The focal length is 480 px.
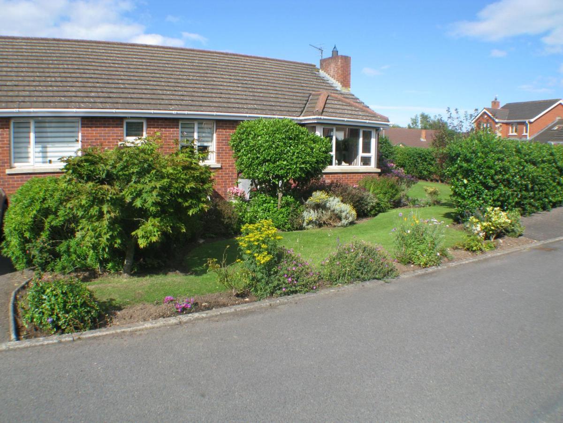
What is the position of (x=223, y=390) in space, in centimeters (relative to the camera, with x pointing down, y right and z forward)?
(174, -57, 463)

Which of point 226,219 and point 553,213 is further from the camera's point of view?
point 553,213

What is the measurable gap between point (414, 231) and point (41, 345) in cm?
698

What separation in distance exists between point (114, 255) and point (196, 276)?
152cm

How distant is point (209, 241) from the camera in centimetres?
1157

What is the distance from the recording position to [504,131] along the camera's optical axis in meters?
57.8

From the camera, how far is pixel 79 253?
8.38 m

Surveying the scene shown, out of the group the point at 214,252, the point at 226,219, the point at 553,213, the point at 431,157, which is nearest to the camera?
the point at 214,252

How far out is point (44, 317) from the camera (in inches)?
230

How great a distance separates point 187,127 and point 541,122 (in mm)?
52836

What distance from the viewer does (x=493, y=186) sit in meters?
13.2

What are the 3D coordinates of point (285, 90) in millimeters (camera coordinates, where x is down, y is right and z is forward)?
(-4585, 169, 18047)

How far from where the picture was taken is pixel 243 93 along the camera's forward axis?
54.4 ft

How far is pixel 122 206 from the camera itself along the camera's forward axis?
7676mm

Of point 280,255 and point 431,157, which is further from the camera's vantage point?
point 431,157

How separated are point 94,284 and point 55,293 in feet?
6.61

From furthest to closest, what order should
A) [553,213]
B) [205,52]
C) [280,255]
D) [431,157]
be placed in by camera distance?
[431,157], [205,52], [553,213], [280,255]

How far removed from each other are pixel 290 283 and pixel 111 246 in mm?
3223

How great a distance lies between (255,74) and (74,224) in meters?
11.9

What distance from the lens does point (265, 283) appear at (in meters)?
7.47

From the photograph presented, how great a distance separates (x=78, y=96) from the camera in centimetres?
1339

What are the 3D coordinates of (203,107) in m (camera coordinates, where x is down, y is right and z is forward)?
(-3.24, -2.44, 14.84)

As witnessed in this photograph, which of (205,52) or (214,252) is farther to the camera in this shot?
(205,52)
